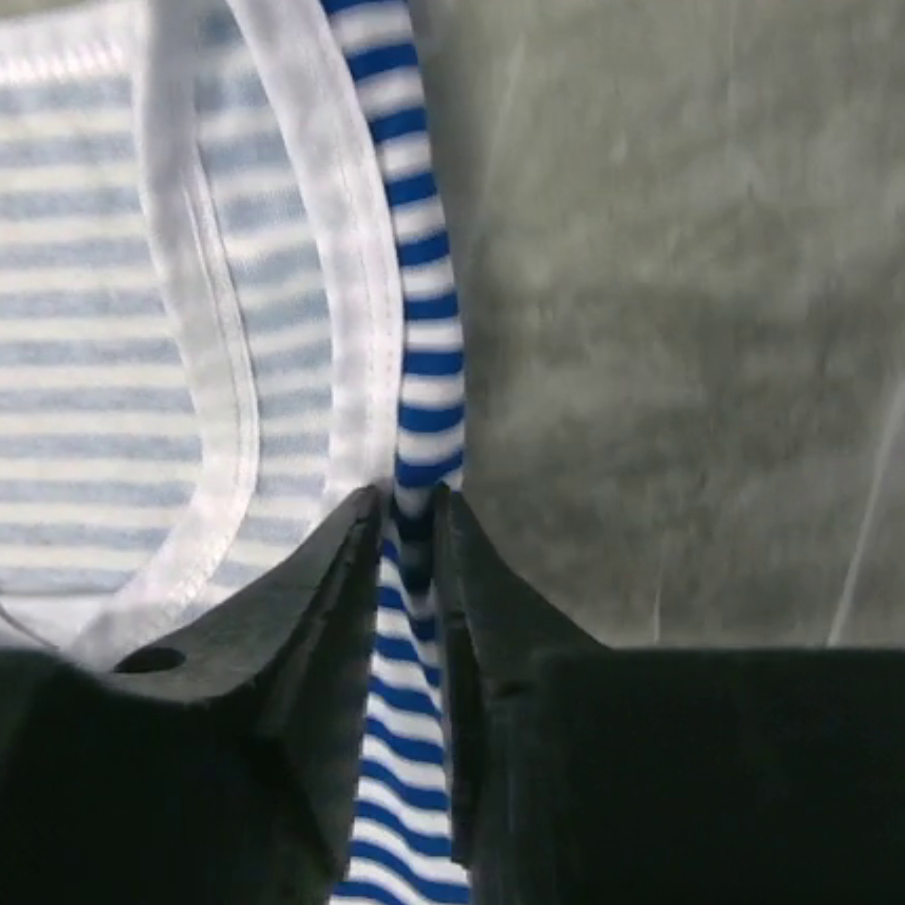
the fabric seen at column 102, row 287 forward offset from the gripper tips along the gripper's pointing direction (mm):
37
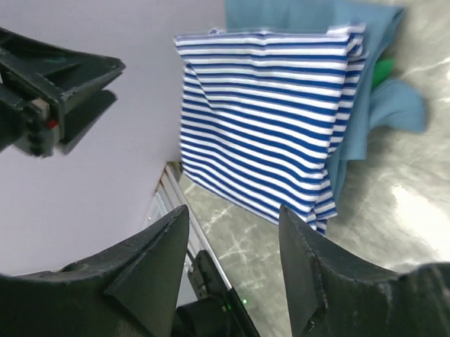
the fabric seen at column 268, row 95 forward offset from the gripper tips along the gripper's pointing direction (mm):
147
